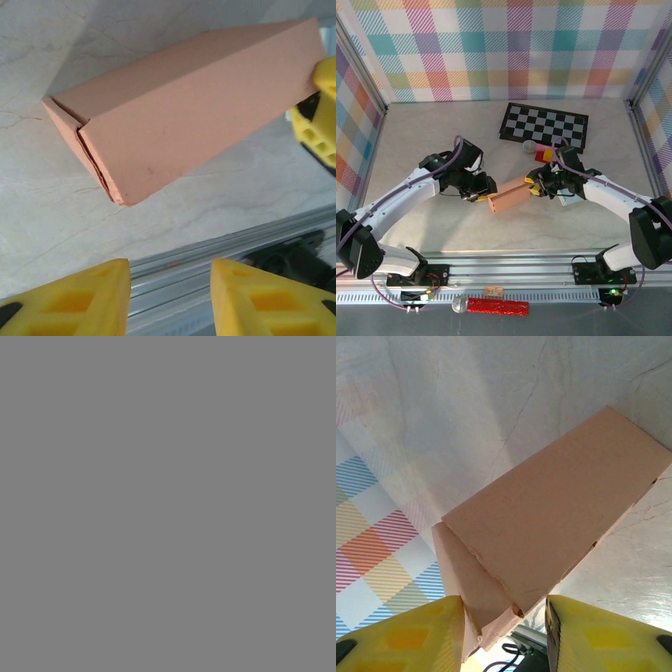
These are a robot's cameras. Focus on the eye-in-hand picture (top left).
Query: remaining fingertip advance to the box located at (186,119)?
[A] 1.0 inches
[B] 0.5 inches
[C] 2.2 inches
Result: C
